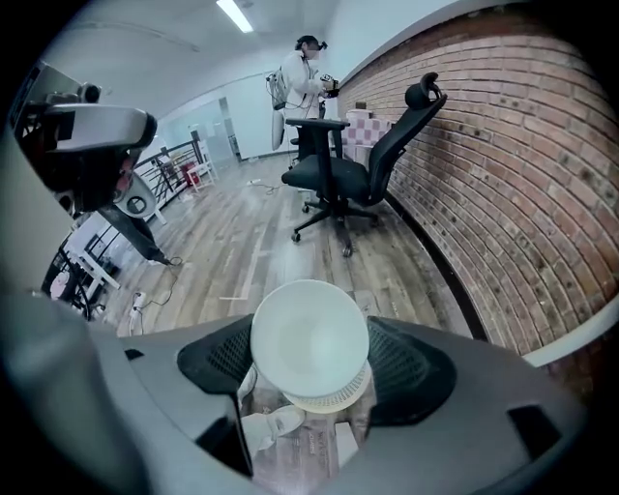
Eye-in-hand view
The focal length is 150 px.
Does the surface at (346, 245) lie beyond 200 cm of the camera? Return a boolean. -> false
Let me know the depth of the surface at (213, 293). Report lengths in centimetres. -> 80.7 cm
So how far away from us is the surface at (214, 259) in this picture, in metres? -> 1.017 m
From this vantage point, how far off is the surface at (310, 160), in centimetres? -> 94.1 cm
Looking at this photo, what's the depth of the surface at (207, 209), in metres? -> 1.687 m
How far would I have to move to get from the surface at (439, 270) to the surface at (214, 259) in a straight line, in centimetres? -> 160.9 cm
